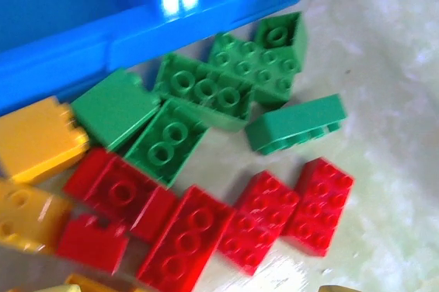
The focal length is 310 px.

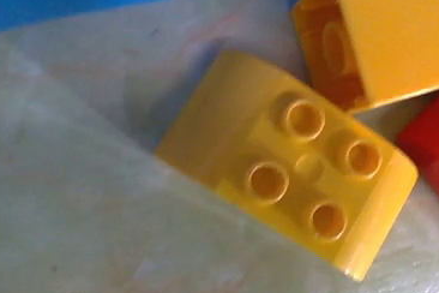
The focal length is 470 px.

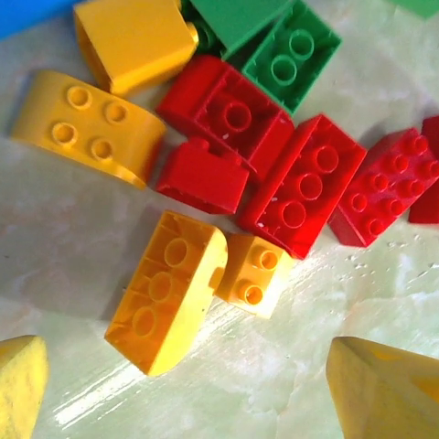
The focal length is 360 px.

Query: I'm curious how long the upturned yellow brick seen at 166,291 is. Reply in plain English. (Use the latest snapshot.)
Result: It measures roughly 0.063 m.
